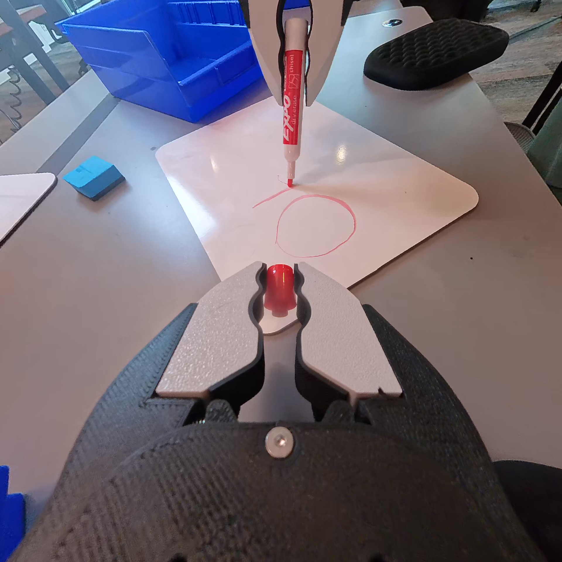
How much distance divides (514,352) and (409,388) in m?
0.132

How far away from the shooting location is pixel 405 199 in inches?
8.45

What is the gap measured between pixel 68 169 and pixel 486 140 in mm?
525

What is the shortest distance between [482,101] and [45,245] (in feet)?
1.717

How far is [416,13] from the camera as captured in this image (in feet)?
1.453

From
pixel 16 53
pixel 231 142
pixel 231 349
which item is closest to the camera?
pixel 231 349

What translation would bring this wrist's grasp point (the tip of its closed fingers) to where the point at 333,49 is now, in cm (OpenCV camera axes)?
(4.1, -17.2, 3.9)

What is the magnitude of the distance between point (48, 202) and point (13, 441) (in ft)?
0.924

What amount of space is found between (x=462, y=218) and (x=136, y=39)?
411mm

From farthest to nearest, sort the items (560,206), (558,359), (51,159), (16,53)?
(16,53) > (51,159) > (560,206) > (558,359)

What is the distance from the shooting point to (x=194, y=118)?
13.74 inches

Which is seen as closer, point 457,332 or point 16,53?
point 457,332

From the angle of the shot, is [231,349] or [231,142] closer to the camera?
[231,349]

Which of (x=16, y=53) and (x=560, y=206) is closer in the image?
(x=560, y=206)

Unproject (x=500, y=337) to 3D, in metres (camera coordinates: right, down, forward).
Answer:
(0.138, 0.035, 0.147)

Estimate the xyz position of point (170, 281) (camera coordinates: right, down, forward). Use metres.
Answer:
(-0.098, 0.000, 0.209)

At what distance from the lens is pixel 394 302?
0.169m

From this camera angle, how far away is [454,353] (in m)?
0.147

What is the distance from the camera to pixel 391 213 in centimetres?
20.8

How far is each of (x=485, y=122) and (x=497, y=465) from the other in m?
0.316

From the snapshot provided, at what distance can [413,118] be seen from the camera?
10.91 inches

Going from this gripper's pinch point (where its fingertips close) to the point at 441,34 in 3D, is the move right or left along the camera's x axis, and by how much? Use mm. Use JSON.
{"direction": "right", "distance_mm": 228}

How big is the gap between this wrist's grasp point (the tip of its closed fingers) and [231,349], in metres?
0.077

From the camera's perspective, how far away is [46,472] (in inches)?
5.78

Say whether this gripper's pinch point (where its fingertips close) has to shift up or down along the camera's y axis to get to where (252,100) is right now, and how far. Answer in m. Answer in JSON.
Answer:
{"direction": "up", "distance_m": 0.269}

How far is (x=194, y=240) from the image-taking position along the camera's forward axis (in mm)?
230

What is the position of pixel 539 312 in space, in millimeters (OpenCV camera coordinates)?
(165, 20, 151)
